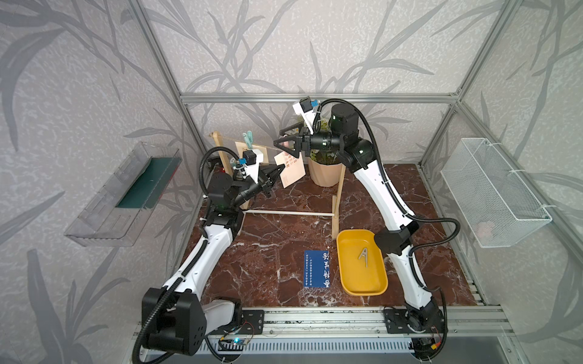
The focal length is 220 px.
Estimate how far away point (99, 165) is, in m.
0.618
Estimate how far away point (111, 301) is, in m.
0.654
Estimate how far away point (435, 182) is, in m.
1.169
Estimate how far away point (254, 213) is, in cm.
102.8
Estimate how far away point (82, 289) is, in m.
0.574
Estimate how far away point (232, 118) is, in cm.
106.0
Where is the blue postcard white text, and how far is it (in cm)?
(316, 263), 87.9 cm
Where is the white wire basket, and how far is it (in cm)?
(506, 210), 61.6 cm
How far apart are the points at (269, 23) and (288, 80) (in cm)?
20.6
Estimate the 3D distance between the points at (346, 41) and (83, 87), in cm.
80.4
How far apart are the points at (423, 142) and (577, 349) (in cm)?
88.3
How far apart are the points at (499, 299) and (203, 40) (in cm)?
139.9
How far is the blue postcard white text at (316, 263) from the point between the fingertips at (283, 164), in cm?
43.4
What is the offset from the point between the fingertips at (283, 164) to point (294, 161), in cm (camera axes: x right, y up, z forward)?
3.4, 1.3, 2.1
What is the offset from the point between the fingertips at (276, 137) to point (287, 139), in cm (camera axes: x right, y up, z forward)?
3.5, -1.4, -5.2
